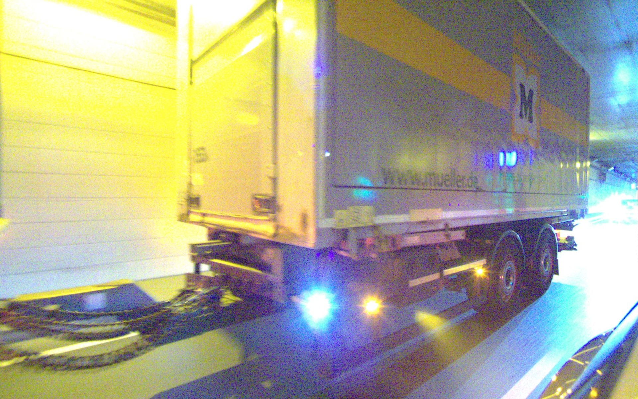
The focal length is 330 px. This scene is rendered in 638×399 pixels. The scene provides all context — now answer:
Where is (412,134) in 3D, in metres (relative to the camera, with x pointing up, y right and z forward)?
(0.47, 0.79, 2.66)

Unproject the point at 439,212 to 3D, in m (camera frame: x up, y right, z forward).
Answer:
(-0.15, 1.09, 2.87)

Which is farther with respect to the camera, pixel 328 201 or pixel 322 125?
pixel 322 125

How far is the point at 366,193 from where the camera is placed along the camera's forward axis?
7.38ft

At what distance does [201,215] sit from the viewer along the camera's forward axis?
10.9ft

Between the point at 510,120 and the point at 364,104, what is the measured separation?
2643mm

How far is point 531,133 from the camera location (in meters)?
4.50

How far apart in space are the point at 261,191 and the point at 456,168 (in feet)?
5.93

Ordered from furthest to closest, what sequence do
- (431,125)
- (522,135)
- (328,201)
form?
(522,135) > (431,125) > (328,201)

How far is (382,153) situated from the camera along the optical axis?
7.94 feet

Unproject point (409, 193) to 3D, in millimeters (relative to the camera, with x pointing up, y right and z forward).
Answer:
(16, 756, 2629)

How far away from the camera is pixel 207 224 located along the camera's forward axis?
3.13m

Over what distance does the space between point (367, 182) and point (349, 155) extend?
332 millimetres

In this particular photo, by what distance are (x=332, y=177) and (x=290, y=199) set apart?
1.08ft

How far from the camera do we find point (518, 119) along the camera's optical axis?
4175 millimetres

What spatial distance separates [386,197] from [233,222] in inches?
49.6

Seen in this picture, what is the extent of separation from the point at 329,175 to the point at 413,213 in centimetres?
92

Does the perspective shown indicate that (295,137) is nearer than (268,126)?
Yes

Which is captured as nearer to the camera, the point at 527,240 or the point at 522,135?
the point at 522,135

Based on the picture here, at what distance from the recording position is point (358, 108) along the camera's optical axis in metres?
2.05

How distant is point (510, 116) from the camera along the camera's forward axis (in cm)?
397

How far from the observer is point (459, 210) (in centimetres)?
301

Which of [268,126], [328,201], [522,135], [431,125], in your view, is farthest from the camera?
[522,135]
